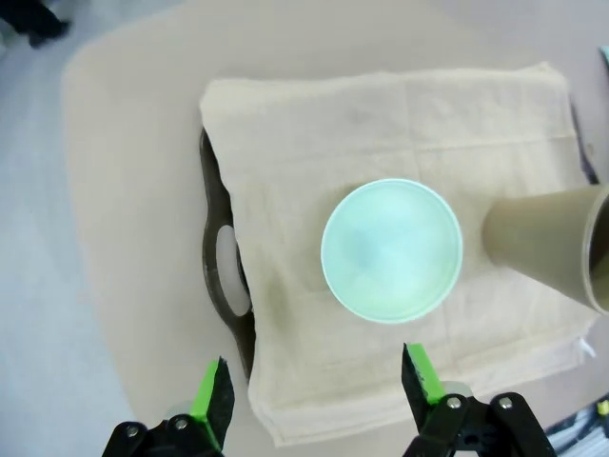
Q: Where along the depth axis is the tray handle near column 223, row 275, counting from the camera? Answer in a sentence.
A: The tray handle near column 223, row 275 lies at roughly 31.8 cm from the camera.
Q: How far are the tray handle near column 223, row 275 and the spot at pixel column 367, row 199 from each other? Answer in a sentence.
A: The real-world distance between the tray handle near column 223, row 275 and the spot at pixel column 367, row 199 is approximately 15.0 cm.
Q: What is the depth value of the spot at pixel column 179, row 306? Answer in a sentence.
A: In camera coordinates, the spot at pixel column 179, row 306 has a depth of 33.1 cm.
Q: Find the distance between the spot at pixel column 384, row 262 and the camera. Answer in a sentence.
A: Relative to the camera, the spot at pixel column 384, row 262 sits at a depth of 29.9 cm.
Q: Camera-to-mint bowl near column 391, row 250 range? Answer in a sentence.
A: From where the picture was taken, the mint bowl near column 391, row 250 is about 29.9 cm away.
